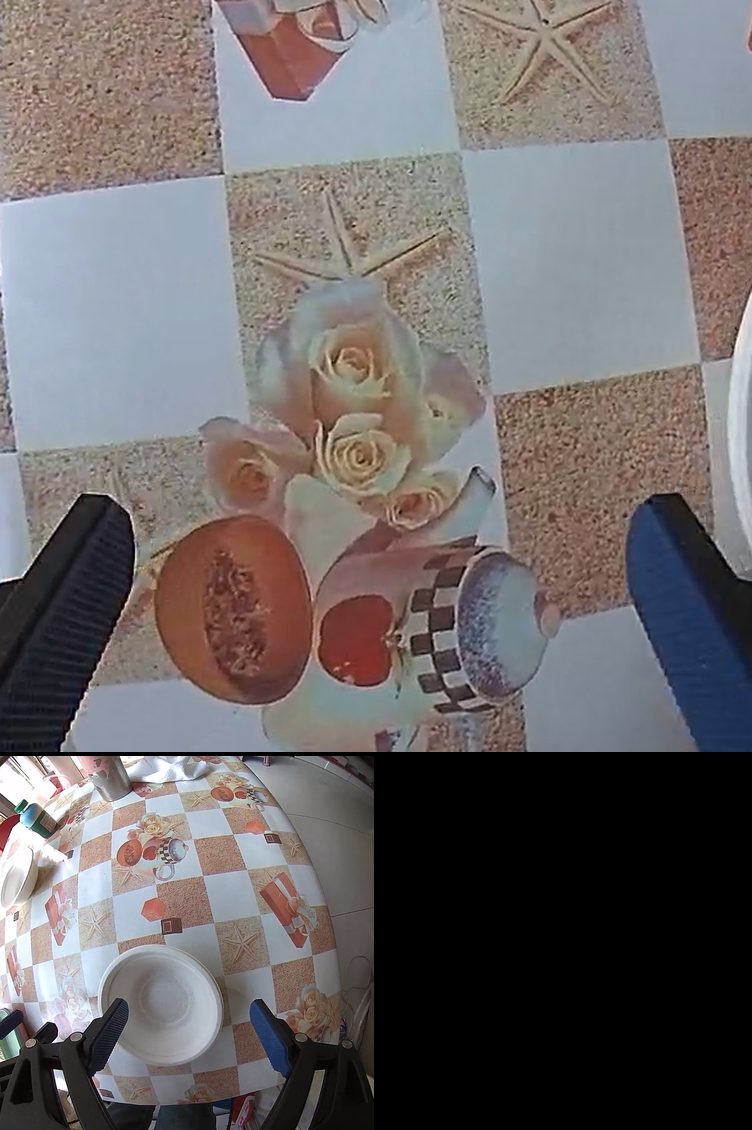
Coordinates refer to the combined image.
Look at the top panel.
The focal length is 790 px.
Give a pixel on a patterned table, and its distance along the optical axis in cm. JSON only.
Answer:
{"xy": [563, 247], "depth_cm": 20.6}

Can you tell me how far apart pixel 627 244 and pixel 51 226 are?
0.506ft

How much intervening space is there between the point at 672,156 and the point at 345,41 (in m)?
0.099

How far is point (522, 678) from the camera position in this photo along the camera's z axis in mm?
206

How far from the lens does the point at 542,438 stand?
0.674ft

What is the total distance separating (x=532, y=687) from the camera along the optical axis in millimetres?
206

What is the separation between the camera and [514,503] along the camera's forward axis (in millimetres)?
205

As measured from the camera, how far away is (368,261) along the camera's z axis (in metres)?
0.200

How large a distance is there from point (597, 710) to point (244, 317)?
148 millimetres

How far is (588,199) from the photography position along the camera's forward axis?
8.13 inches

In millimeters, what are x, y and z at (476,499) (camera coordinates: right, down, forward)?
(26, 32, 204)

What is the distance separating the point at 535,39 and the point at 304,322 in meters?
0.103

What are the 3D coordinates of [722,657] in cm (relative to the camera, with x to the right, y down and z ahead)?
(3.9, 3.3, 8.1)

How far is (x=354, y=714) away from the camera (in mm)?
201

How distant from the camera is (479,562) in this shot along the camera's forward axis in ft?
0.670
